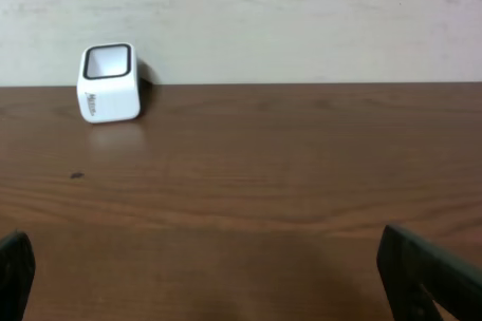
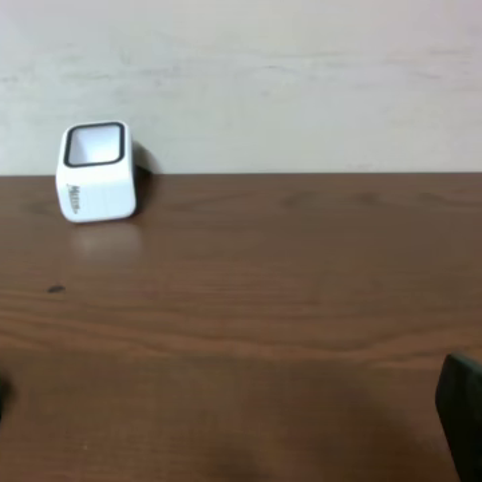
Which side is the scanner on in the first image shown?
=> Left
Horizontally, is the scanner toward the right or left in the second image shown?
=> Left
